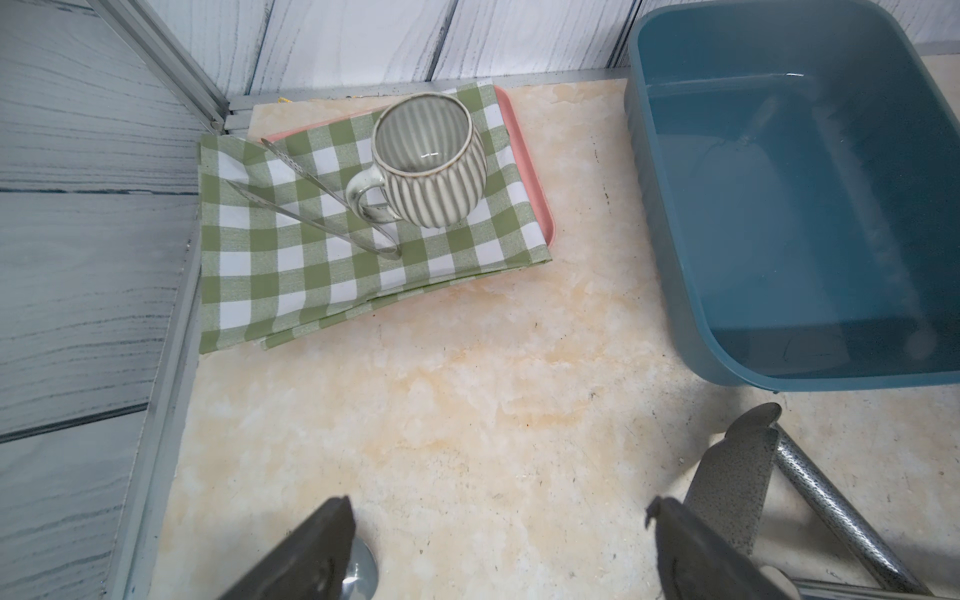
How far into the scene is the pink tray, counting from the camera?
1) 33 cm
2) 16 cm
1
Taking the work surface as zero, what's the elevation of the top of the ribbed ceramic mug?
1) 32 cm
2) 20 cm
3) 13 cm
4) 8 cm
4
